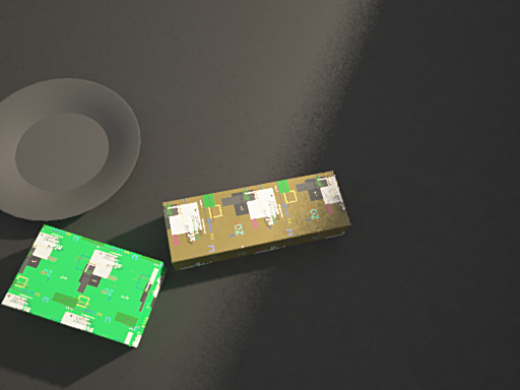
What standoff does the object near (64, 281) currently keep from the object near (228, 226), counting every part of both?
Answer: 0.9 cm
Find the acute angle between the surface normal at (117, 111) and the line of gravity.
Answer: 22 deg
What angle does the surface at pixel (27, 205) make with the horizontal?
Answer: 22 deg
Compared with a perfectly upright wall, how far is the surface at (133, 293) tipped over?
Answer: 90 deg
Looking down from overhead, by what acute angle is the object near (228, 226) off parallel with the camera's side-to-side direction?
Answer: 13 deg
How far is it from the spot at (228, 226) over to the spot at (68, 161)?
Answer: 21.6 cm
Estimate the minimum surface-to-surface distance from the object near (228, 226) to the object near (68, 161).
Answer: 5.7 cm
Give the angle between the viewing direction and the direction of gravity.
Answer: 23 deg
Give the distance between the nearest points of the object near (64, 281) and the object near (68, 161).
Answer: 1.1 cm
